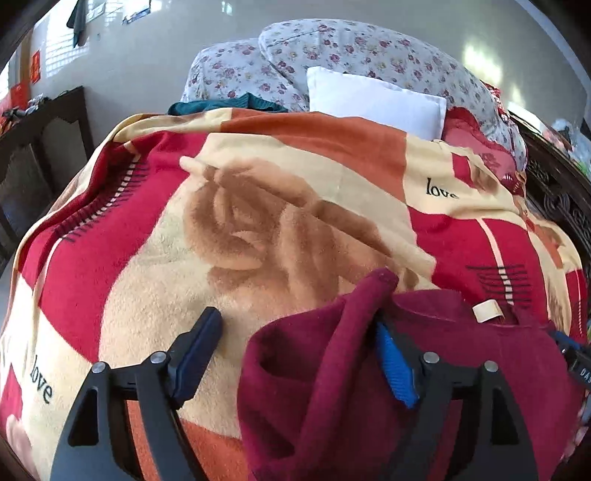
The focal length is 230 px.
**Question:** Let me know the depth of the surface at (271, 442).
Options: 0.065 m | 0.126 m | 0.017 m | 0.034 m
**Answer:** 0.065 m

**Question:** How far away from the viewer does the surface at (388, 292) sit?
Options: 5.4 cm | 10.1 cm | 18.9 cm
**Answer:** 10.1 cm

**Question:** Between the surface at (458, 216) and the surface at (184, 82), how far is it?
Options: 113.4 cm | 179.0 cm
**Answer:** 113.4 cm

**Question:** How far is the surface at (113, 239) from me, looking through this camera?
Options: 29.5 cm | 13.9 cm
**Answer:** 13.9 cm

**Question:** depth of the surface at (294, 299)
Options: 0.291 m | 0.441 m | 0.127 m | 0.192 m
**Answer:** 0.127 m

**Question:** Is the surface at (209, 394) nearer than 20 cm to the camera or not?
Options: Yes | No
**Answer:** Yes

